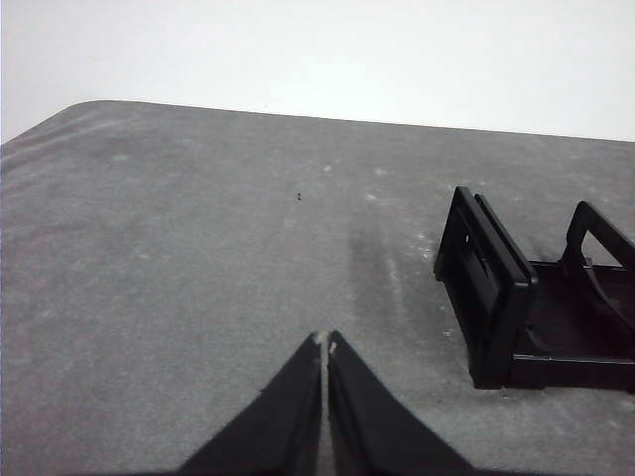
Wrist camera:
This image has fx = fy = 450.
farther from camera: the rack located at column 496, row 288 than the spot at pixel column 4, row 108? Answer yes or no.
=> No.
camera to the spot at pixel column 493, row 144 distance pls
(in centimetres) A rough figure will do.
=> Roughly 66 cm.
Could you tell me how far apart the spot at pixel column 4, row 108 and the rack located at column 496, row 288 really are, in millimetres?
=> Roughly 795 mm.
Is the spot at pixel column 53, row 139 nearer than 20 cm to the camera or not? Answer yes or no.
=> No.
